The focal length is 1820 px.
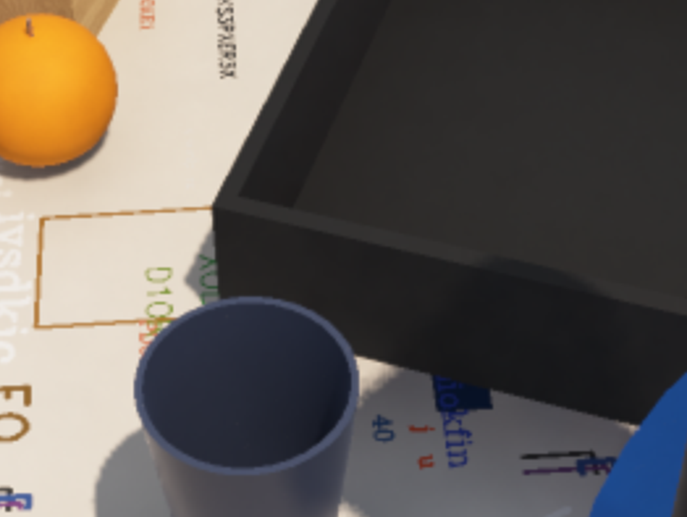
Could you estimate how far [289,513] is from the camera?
65.3 cm

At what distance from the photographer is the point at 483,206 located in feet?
2.83

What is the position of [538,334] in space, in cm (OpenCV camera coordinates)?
(8.0, 3.1, 75.7)

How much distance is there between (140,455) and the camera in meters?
0.77

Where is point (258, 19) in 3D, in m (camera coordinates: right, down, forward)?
(-0.045, -0.126, 0.961)

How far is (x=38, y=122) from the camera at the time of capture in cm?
84.1

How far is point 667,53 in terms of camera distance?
934mm

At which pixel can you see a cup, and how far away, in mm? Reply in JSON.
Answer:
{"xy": [250, 413], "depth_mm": 716}

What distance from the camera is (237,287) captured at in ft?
2.62

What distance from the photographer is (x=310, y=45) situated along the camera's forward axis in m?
0.83

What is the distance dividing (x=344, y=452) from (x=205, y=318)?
0.07 m

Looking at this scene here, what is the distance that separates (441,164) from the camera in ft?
2.89
